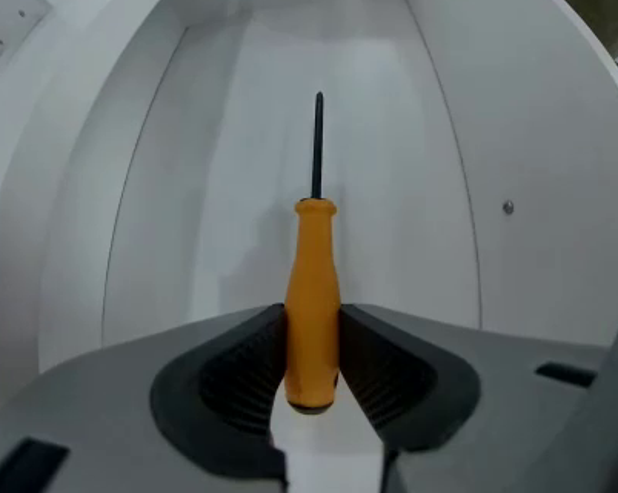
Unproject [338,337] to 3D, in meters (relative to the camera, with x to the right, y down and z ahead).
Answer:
(0.013, 0.042, 0.106)

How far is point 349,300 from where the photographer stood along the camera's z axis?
0.135 metres

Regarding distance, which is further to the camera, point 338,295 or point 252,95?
point 252,95

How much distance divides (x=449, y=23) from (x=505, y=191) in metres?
0.128

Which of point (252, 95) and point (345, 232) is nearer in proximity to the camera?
point (345, 232)

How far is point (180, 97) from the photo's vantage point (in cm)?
17.5

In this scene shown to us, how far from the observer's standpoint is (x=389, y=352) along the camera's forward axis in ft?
0.235

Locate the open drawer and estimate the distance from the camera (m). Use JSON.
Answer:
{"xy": [228, 114], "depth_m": 0.163}

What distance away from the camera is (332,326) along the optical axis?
0.343 ft

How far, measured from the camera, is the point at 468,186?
12.8 cm

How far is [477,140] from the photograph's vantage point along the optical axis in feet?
0.363

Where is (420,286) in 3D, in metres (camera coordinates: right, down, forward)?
(0.064, 0.025, 0.130)

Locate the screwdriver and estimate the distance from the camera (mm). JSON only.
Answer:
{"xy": [314, 268], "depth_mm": 104}

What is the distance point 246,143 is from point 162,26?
7.75 inches

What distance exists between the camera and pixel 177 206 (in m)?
0.160

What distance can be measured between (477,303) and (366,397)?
0.285 ft

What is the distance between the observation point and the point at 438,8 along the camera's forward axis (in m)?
0.105

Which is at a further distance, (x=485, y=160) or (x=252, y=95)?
(x=252, y=95)

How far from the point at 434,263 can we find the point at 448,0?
7.22 inches
